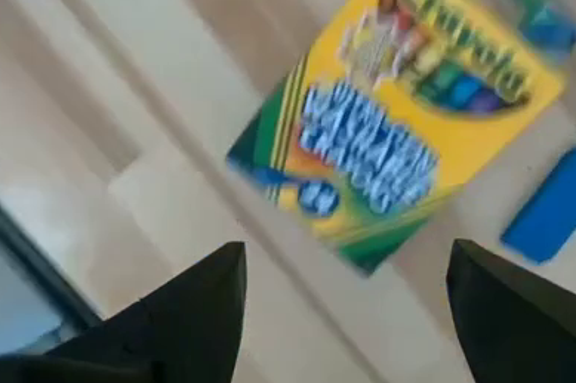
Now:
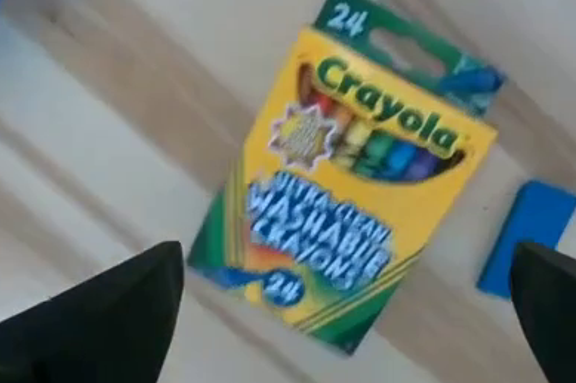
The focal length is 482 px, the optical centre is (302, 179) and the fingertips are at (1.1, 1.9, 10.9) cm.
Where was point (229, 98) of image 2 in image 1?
[300, 4]
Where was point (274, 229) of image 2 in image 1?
[323, 139]
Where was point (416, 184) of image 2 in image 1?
[472, 121]
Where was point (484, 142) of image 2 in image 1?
[549, 94]
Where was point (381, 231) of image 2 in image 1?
[426, 162]
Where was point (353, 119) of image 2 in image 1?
[426, 43]
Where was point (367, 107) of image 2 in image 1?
[445, 33]
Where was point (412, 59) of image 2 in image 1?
out of view
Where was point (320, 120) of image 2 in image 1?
[392, 39]
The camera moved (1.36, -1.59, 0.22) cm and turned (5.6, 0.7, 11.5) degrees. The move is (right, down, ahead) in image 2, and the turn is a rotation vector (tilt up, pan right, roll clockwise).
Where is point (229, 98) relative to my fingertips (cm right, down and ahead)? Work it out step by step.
In image 1: (300, 4)
Lens distortion: small
Corrected for the turn = (300, 4) rotated by (-5.6, -0.7, -11.5) degrees = (265, 60)
Parallax in y = 60 - 98 = -38 px
Pixels from centre = 60 - 179 = -119 px
Depth = (focal length * move down - pixels from centre * move ahead) / parallax = (482 * (-1.59) - (-119) * 0.22) / (-38) = (-766.38 - (-26.18)) / (-38) = -740.2 / (-38) = 19.5 cm
Right of the camera = (x - centre x) * depth / focal length = (229 - 302) * 19.5 / 482 = -3.0 cm
Down from the camera = (y - centre y) * depth / focal length = (98 - 179) * 19.5 / 482 = -3.3 cm
From the fingertips = (right, down, depth) - fingertips = (-3.0, -3.3, 19.5) - (1.1, 1.9, 10.9) = (-4.1, -5.2, 8.6) cm
If I closed now, would that point be between the fingertips? no
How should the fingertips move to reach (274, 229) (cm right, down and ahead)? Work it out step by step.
In image 1: (323, 139)
Lens distortion: small
Corrected for the turn = (323, 139) rotated by (-5.6, -0.7, -11.5) degrees = (313, 183)
Parallax in y = 183 - 229 = -46 px
Pixels from centre = 183 - 179 = 4 px
Depth = (focal length * move down - pixels from centre * move ahead) / parallax = (482 * (-1.59) - 4 * 0.22) / (-46) = (-766.38 - 0.88) / (-46) = -767.26 / (-46) = 16.7 cm
Right of the camera = (x - centre x) * depth / focal length = (274 - 302) * 16.7 / 482 = -1.0 cm
Down from the camera = (y - centre y) * depth / focal length = (229 - 179) * 16.7 / 482 = 1.7 cm
From the fingertips = (right, down, depth) - fingertips = (-1.0, 1.7, 16.7) - (1.1, 1.9, 10.9) = (-2.1, -0.2, 5.8) cm
If I closed now, would that point be between the fingertips? no
